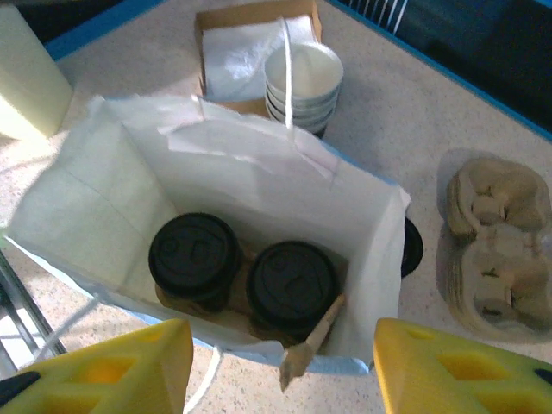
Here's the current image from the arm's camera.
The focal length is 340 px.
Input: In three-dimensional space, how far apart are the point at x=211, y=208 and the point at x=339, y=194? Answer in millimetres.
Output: ~167mm
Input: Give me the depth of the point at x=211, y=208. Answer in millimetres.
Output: ~359mm
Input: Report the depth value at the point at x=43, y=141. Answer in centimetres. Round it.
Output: ~53cm
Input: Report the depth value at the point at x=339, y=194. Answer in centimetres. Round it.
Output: ~24cm
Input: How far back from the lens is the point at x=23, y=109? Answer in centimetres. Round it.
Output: ~48cm
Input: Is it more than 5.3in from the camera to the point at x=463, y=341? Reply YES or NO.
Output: NO
